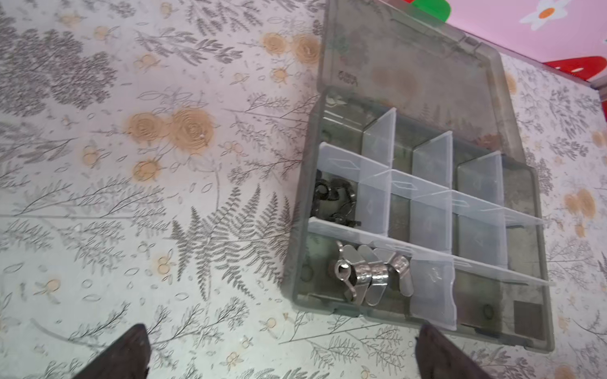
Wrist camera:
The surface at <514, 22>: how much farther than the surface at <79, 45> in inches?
Roughly 9.4 in

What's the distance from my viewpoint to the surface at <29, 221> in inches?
Roughly 7.9 in

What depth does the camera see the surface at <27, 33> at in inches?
Roughly 8.9 in

